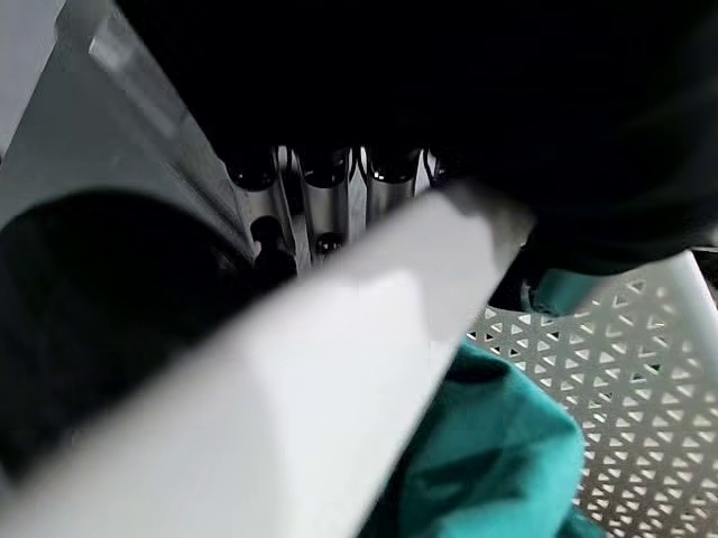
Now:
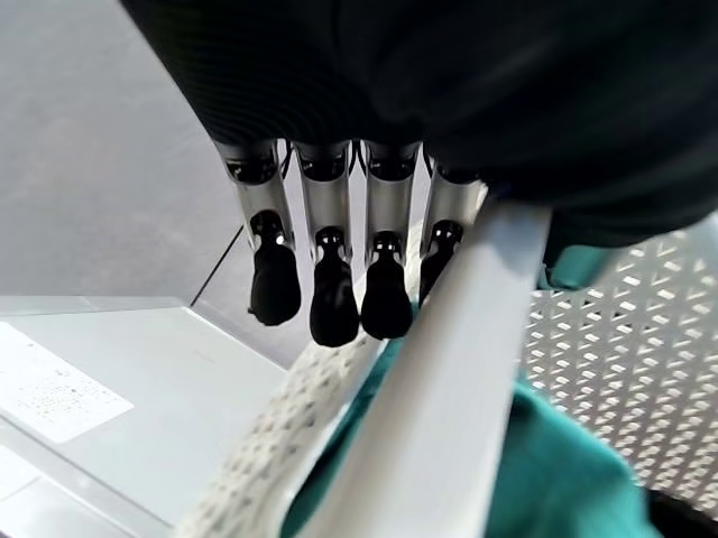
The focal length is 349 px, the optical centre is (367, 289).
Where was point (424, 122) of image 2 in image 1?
on the gripper
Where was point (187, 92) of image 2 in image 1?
on the gripper
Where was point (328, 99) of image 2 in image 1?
on the gripper
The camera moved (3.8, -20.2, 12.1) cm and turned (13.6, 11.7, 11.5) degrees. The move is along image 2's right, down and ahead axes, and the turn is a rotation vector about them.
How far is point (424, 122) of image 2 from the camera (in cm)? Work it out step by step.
Same point in image 1: it moves with the camera, so can't triangulate
Depth by eye ≈ 6.9 cm
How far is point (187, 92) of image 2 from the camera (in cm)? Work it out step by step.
Same point in image 1: it moves with the camera, so can't triangulate
Depth by eye ≈ 7.2 cm
